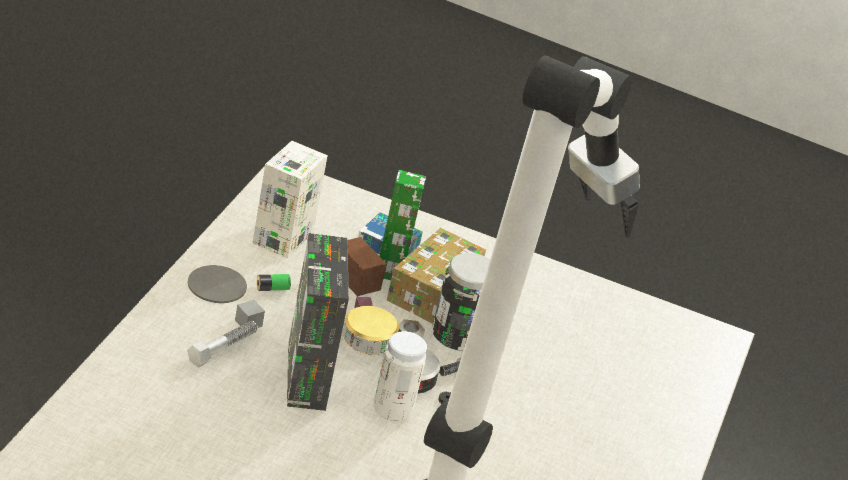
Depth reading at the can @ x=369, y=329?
2.70 m
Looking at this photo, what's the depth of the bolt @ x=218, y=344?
2.62 m
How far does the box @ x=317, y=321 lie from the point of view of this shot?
2.48 m
